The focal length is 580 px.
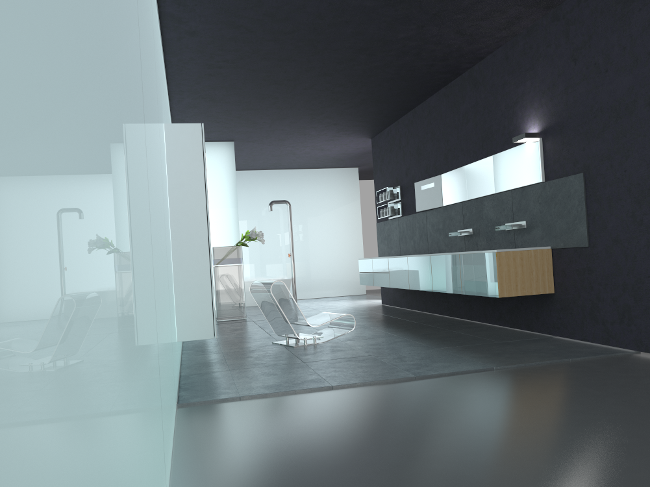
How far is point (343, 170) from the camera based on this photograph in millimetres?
17027

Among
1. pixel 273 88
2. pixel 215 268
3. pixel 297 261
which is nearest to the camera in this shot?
pixel 273 88

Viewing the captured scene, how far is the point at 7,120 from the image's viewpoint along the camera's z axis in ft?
1.85

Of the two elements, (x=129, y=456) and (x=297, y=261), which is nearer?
(x=129, y=456)

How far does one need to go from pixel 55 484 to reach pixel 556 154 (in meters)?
6.88

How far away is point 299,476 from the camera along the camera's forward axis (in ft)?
9.67

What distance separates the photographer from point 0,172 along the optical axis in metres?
0.53

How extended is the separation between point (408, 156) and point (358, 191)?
606cm

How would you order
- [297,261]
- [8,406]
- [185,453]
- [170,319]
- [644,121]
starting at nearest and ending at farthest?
[8,406] → [185,453] → [170,319] → [644,121] → [297,261]

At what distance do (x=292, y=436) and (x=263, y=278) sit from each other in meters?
11.7

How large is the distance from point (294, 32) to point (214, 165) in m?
5.94

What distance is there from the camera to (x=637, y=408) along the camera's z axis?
3.78 m

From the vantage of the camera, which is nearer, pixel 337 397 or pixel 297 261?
pixel 337 397

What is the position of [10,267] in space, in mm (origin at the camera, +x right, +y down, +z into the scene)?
(-297, 23, 544)

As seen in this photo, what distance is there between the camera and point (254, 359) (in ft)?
21.7

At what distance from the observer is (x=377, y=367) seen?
5.63 metres

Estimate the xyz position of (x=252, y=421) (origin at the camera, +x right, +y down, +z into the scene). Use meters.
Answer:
(-0.51, 1.26, 4.05)

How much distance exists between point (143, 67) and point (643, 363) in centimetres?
480

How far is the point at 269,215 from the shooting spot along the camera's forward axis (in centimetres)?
1645

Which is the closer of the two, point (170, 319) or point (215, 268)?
point (170, 319)

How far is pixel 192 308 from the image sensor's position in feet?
19.2

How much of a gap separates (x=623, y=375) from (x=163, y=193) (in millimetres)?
4032

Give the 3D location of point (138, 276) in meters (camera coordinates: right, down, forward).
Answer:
(-0.62, 0.11, 1.90)
